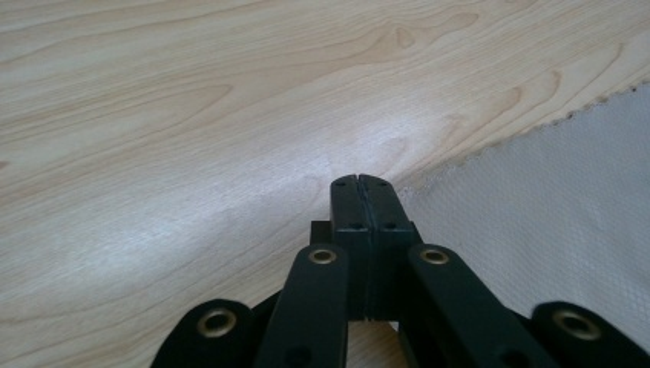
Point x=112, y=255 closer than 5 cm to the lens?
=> No.
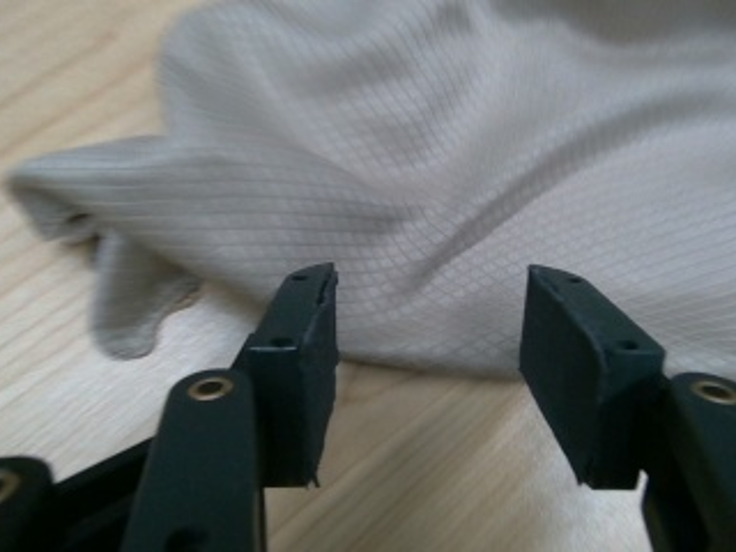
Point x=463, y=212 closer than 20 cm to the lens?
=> Yes.
